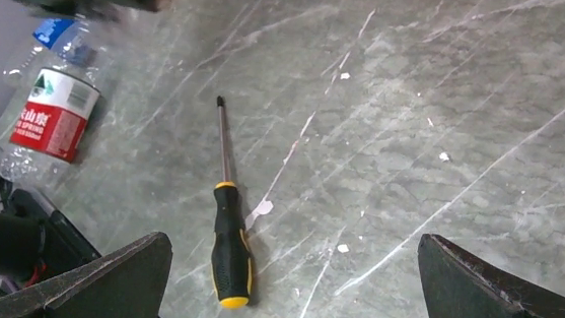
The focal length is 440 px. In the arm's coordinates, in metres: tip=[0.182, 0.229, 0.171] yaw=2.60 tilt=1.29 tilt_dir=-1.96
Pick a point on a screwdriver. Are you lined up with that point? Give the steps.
Screwdriver: at (230, 241)
Where the gripper would land if lowered straight down: (426, 299)
Gap right in the image ≈ -0.138 m
Gap up in the image ≈ 0.050 m
Image right, in the arm's axes = (cos(yaw), sin(yaw)) = (cos(2.60), sin(2.60)) = (-0.857, 0.516)
Image up, in the arm's axes = (-sin(yaw), cos(yaw)) = (-0.516, -0.857)
Move = gap right × image right + gap up × image up = -0.138 × (-0.857, 0.516) + 0.050 × (-0.516, -0.857) = (0.092, -0.114) m
Goal = tip + move = (0.182, 0.229) + (0.092, -0.114) = (0.274, 0.115) m
Distance to move = √(0.092² + (-0.114)²) = 0.146 m
Lined up (within 0.02 m)? 0.146 ≥ 0.02, so no
